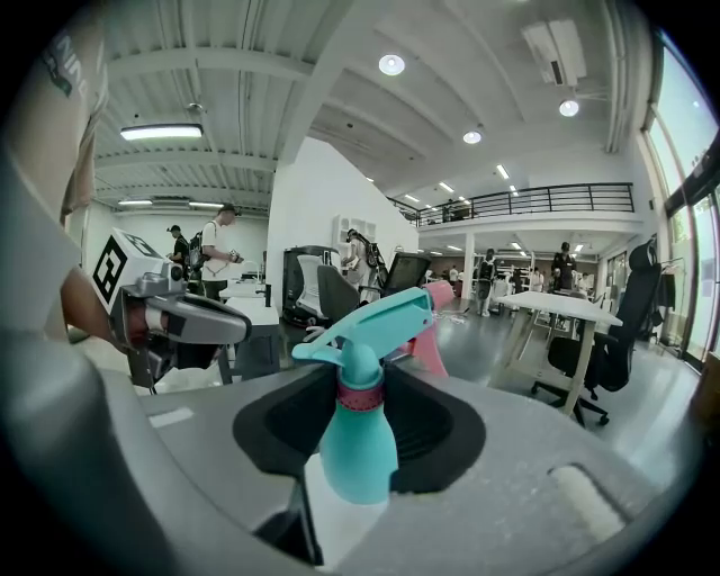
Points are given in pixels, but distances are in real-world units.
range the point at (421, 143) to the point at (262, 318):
7.16 meters.
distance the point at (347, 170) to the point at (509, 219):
4.53 meters.
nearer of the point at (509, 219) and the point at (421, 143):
The point at (509, 219).
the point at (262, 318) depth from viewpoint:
0.97 meters.
